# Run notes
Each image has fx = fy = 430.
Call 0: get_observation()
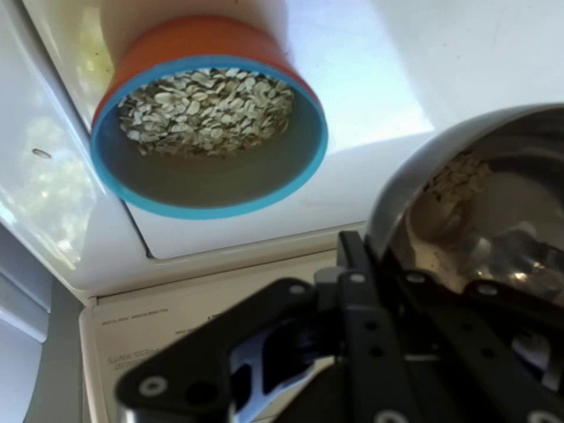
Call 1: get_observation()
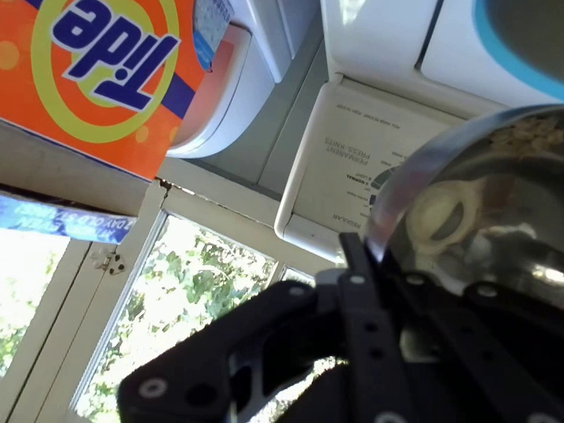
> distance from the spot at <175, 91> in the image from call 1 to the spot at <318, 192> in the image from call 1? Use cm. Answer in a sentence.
The spot at <175, 91> in the image from call 1 and the spot at <318, 192> in the image from call 1 are 16 cm apart.
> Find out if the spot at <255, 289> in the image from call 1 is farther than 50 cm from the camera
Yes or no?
Yes.
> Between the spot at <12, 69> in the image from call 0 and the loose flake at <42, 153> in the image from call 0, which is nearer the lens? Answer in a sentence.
Comparing the loose flake at <42, 153> in the image from call 0 and the spot at <12, 69> in the image from call 0, the smaller distance from the camera belongs to the spot at <12, 69> in the image from call 0.
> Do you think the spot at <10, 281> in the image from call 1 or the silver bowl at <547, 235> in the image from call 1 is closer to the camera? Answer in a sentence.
Of the spot at <10, 281> in the image from call 1 and the silver bowl at <547, 235> in the image from call 1, the camera is closer to the silver bowl at <547, 235> in the image from call 1.
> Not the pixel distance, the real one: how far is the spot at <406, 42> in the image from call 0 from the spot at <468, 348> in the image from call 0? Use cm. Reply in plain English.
Straight-line distance, the spot at <406, 42> in the image from call 0 to the spot at <468, 348> in the image from call 0: 22 cm.
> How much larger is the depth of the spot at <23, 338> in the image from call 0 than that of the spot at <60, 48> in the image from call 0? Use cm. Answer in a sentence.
From the viewpoint, the spot at <23, 338> in the image from call 0 is farther than the spot at <60, 48> in the image from call 0 by approximately 26 cm.
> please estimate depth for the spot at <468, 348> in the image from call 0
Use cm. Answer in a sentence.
The spot at <468, 348> in the image from call 0 has a depth from the camera of 9 cm.
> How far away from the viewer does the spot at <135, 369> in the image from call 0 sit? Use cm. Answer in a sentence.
The range from the camera to the spot at <135, 369> in the image from call 0 is 9 cm.
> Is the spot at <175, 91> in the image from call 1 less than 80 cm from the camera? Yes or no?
Yes.
